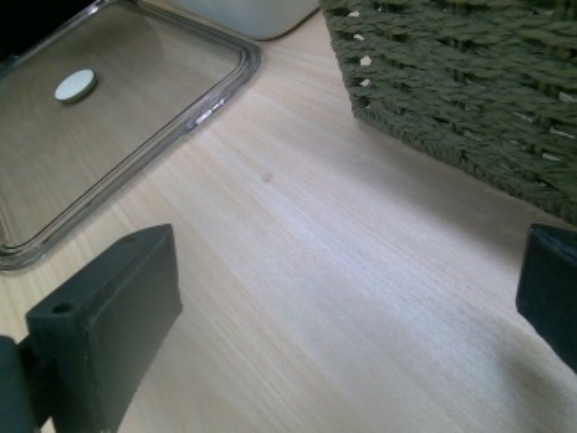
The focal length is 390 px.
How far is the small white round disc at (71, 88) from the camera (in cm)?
31.0
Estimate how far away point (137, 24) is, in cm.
35.7
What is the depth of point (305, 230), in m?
0.166
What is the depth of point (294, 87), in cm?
22.6
